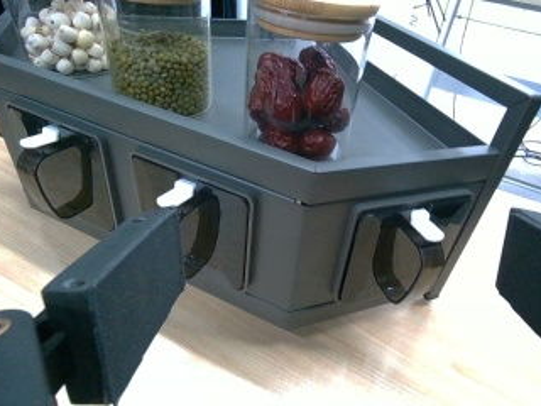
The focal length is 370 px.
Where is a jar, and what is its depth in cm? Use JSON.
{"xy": [306, 34], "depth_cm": 16.6}
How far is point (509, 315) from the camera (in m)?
0.315
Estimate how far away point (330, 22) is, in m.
0.162
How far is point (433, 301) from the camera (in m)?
0.316
